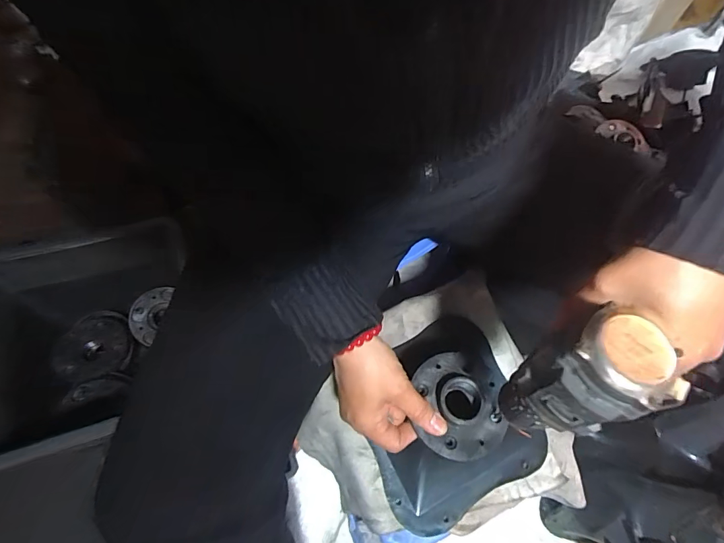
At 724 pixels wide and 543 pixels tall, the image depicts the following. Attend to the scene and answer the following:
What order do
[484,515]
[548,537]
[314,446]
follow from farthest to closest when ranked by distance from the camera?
[548,537]
[314,446]
[484,515]

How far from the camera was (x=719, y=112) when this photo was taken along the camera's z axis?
0.225 metres

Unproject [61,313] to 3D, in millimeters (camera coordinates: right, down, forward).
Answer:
(-434, 58, 588)

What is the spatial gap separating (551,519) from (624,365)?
1.722ft

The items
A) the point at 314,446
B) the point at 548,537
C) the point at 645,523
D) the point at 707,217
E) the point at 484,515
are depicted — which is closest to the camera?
the point at 707,217

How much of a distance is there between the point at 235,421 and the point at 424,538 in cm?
21.7

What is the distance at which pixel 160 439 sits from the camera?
0.338 m

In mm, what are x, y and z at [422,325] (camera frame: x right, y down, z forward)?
(75, 65, 496)

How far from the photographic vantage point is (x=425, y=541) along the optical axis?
1.320 ft

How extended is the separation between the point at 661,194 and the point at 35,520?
85.8cm

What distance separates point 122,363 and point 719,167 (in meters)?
0.756

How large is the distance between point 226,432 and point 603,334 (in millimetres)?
313

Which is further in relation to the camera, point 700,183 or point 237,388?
point 237,388

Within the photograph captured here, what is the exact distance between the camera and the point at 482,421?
0.371 meters

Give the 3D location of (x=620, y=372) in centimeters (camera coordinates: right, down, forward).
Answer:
(13.2, 5.1, 20.4)

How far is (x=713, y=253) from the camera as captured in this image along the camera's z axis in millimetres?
211

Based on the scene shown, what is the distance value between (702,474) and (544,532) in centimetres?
23.2

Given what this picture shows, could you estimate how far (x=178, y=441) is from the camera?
0.342 meters

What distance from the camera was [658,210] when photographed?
0.785 feet

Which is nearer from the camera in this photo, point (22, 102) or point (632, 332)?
point (632, 332)

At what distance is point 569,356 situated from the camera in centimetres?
21.7

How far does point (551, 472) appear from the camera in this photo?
426 millimetres
